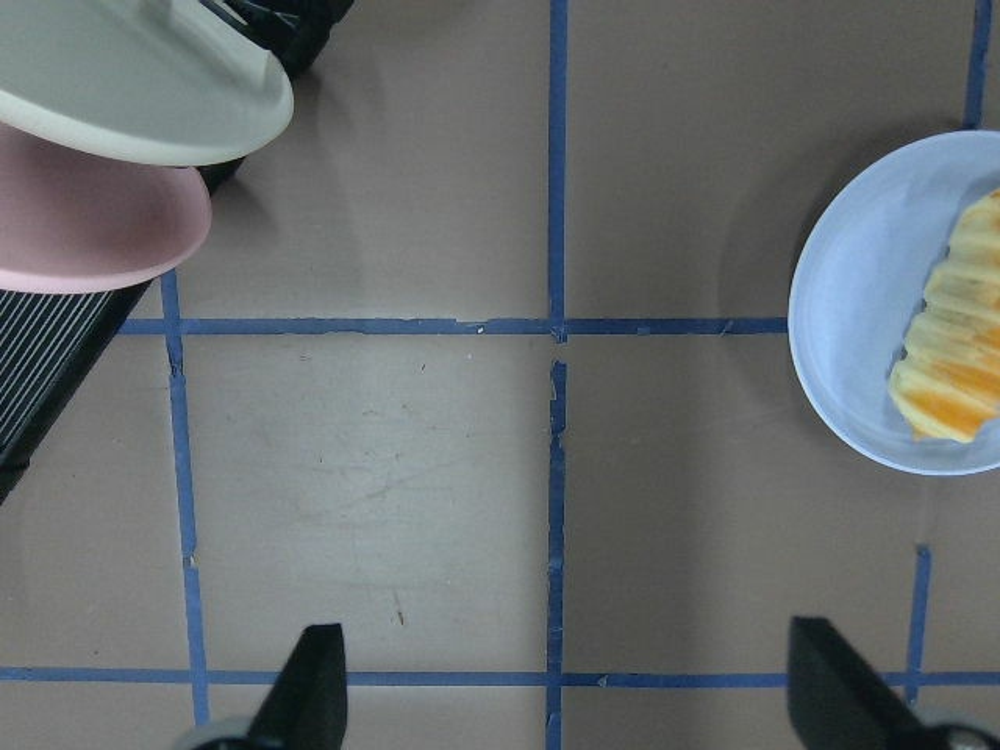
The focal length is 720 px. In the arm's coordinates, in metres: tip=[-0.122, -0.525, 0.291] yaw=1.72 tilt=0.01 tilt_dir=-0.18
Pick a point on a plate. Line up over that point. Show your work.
Plate: pixel (872, 249)
Where the gripper would land: (529, 408)
Offset right in the image ≈ 0.209 m
Offset up in the image ≈ 0.095 m
Image right, in the arm's axes = (cos(yaw), sin(yaw)) = (cos(1.72), sin(1.72)) = (-0.149, 0.989)
Image up, in the arm's axes = (-sin(yaw), cos(yaw)) = (-0.989, -0.149)
Move = offset right × image right + offset up × image up = 0.209 × (-0.149, 0.989) + 0.095 × (-0.989, -0.149) = (-0.125, 0.193) m
Target = tip + move = (-0.122, -0.525) + (-0.125, 0.193) = (-0.247, -0.332) m
Length of the move = √((-0.125)² + 0.193²) = 0.230 m
Lined up already (within 0.02 m)? 0.230 ≥ 0.02, so no
